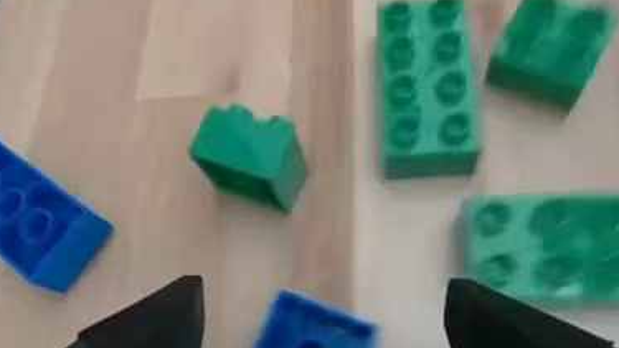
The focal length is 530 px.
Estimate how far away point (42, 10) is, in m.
0.260
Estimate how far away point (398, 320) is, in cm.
17.3
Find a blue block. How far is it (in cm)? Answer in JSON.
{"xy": [35, 225], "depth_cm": 19.2}
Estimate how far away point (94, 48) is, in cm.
24.3
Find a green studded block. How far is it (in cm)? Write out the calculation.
Position in the image: (570, 251)
Opposite edges: (587, 194), (589, 303)
Size in pixels = √((589 − 587)² + (303 − 194)²) = 109 px
Physical size ≈ 3.2 cm
Distance from the camera = focal length × physical size / size in pixels = 530 × 3.2 / 109 = 15.6 cm
